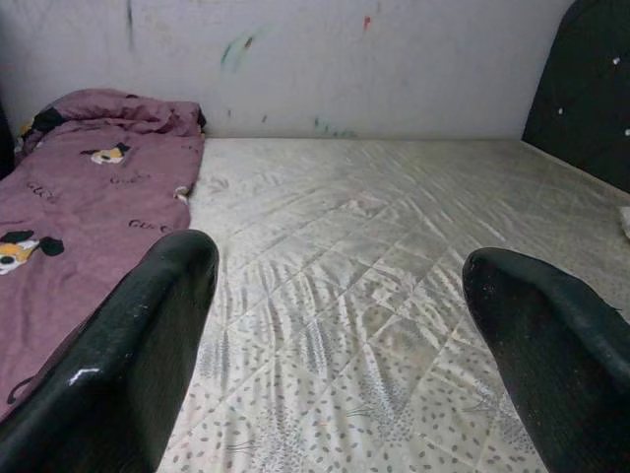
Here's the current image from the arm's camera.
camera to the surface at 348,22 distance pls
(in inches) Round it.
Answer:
48 in
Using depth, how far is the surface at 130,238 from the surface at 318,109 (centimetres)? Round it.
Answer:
82 cm
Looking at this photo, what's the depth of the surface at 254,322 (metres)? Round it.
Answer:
0.60 m
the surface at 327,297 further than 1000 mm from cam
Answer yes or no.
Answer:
No
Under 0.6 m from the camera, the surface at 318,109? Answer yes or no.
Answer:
No
